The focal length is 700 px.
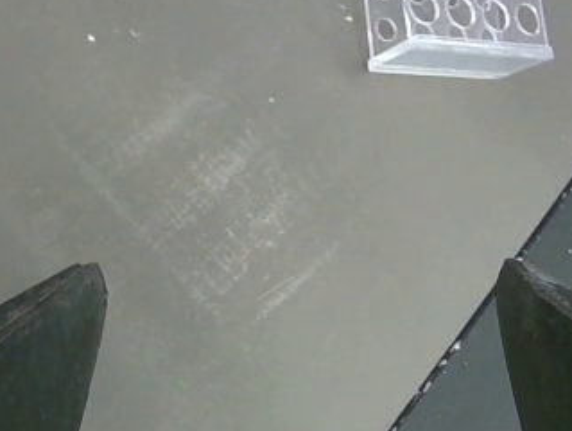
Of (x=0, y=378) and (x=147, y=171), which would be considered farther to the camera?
(x=147, y=171)

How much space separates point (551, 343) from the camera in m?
0.116

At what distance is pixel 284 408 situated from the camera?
0.883 feet

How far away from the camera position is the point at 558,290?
0.124 m

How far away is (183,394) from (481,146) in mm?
175

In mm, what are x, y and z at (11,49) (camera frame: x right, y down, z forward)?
(-94, -57, 239)

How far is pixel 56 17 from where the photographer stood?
0.247m

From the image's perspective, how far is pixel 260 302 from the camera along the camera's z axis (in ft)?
0.884

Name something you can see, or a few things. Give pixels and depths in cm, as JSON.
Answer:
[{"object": "black base rail", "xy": [571, 354], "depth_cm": 10.7}]

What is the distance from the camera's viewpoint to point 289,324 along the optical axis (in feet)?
0.898

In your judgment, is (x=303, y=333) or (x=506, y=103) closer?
(x=303, y=333)

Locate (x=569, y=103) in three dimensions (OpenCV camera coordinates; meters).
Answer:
(0.145, -0.057, 0.354)

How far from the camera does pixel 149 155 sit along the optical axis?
0.842 ft

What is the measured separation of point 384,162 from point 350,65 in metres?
0.044

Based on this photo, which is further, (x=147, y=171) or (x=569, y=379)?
(x=147, y=171)

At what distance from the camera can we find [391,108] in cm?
30.6

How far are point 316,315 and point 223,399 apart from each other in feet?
0.161

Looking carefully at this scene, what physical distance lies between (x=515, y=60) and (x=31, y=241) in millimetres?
212
